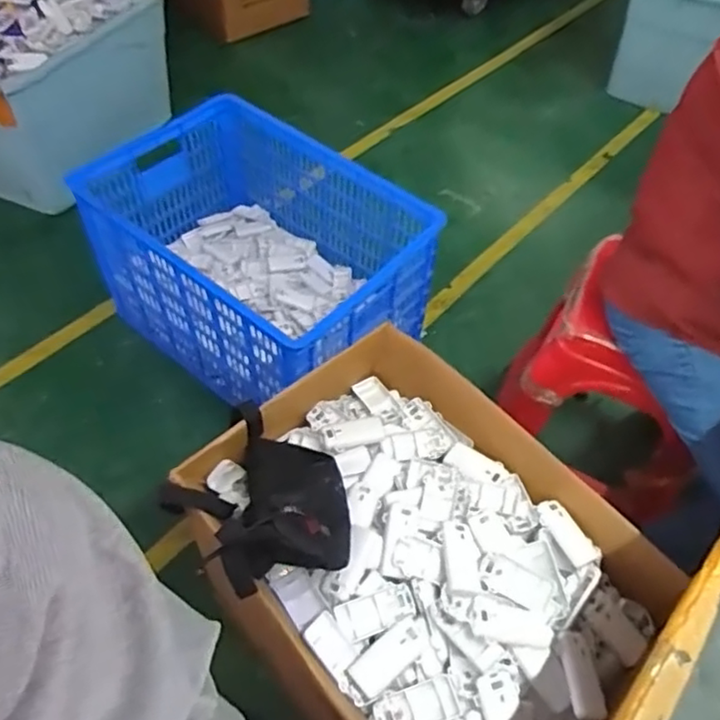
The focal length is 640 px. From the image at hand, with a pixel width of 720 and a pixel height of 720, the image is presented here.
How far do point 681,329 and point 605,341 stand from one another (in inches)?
4.68

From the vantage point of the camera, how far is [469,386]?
932 mm

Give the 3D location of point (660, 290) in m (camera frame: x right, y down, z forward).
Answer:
(0.418, -0.097, 0.883)

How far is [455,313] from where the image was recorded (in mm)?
1558

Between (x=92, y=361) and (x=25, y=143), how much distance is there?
694mm

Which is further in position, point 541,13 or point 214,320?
point 541,13

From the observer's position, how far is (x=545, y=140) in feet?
6.509

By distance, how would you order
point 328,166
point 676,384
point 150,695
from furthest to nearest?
1. point 328,166
2. point 676,384
3. point 150,695

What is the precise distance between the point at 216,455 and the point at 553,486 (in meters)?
0.455

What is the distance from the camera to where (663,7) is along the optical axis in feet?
6.360

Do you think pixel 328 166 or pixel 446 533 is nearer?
pixel 446 533

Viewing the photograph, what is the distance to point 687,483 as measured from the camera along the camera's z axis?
1.035 m

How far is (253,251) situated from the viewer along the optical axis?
149.8 cm

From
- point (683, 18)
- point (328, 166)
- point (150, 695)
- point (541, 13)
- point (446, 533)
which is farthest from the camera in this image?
point (541, 13)

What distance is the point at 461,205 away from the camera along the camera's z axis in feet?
5.929

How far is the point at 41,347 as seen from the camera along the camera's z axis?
1.427 m

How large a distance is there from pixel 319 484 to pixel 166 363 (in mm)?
815

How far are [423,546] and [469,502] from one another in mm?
102

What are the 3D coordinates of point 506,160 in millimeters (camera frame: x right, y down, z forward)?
(451, -611, 1950)

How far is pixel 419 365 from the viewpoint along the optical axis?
0.951 metres

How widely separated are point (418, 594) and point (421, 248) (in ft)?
2.166

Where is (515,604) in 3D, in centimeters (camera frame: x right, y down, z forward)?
(18.4, 29.0, 75.3)

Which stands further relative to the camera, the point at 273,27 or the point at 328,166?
the point at 273,27
